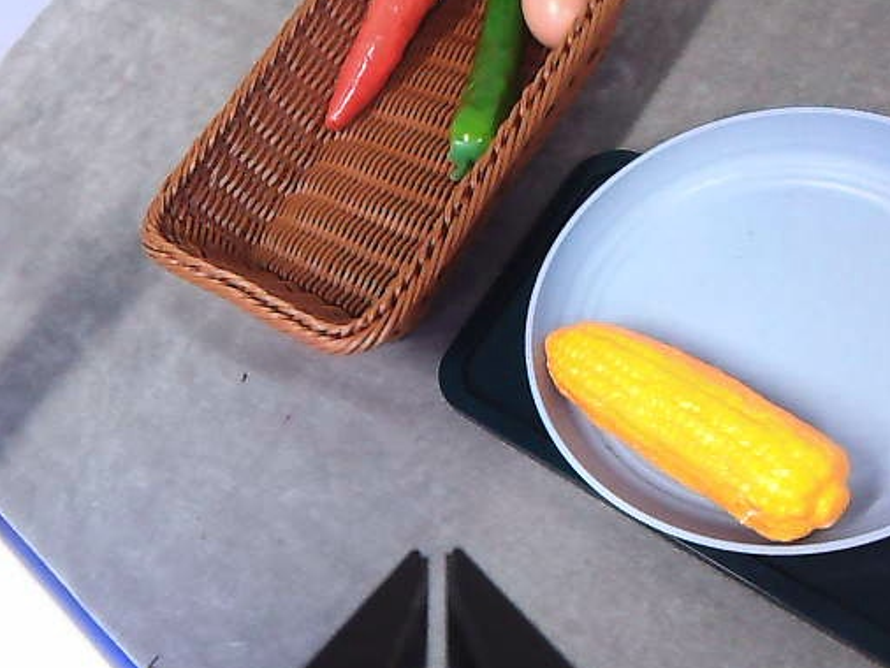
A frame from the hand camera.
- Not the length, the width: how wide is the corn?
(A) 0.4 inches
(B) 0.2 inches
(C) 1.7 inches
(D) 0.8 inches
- C
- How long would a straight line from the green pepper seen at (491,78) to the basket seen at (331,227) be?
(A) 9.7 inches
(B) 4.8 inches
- B
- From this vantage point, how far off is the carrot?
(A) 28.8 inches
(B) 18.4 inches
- B
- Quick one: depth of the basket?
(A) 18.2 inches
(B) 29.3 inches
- A
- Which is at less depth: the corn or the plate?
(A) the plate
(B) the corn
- B
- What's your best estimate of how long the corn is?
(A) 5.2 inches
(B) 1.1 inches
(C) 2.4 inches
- A
